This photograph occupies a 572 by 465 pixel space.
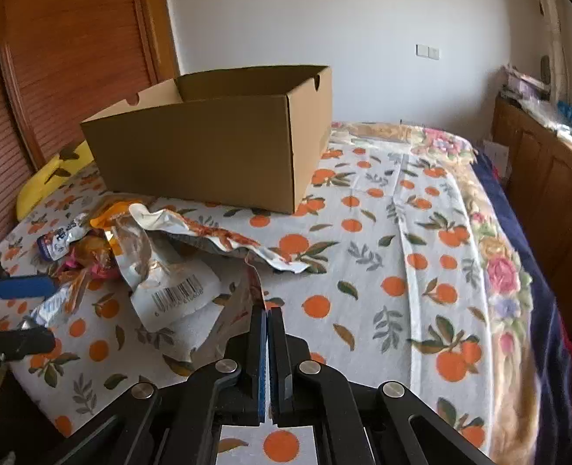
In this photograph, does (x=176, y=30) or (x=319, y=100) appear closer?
(x=319, y=100)

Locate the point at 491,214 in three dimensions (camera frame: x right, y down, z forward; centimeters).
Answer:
(64.1, -6.1, 65.2)

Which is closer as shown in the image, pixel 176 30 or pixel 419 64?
pixel 419 64

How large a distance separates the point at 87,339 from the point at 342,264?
0.758 ft

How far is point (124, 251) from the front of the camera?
209 millimetres

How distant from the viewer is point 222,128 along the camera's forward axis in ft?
0.747

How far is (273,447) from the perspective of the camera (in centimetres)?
11.9

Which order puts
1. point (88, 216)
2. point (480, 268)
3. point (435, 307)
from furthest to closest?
point (88, 216), point (480, 268), point (435, 307)

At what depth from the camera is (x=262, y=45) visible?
1.680 meters

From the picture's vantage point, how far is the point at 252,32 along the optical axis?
1621 millimetres

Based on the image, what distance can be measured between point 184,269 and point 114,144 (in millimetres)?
215

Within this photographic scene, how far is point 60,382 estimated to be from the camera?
0.133m

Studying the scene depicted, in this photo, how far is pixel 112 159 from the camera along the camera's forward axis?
0.300m

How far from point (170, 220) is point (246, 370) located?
18.8cm

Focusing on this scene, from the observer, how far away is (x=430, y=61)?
141.7 centimetres

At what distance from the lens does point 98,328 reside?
178mm

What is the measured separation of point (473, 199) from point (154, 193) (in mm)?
867

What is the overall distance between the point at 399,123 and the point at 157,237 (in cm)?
205.5

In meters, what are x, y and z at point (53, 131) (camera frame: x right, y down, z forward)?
(-0.779, -0.359, 0.611)

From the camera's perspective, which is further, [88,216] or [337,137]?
[337,137]

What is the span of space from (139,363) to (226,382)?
13.6 cm

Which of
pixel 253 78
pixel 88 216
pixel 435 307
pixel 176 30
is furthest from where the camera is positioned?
pixel 176 30

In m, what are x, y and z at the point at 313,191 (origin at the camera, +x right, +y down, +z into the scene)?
(0.033, -0.048, 0.310)
